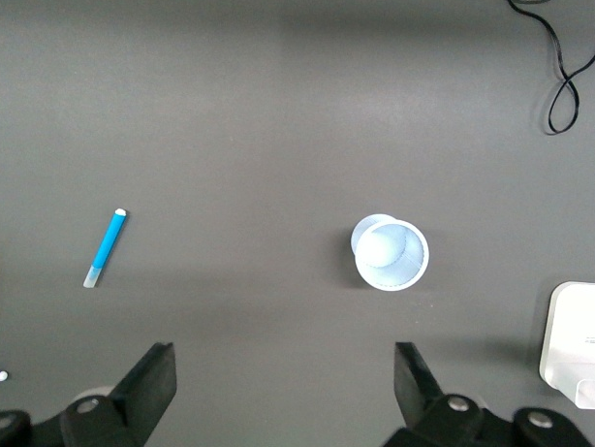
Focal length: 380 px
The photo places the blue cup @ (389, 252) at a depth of 53.7 cm.
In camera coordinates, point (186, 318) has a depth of 58.0 cm.
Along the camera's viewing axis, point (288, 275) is 56.5 cm out.
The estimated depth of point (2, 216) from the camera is 56.8 cm.
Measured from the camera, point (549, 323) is 55.3 cm away.
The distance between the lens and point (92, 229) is 56.7 cm.
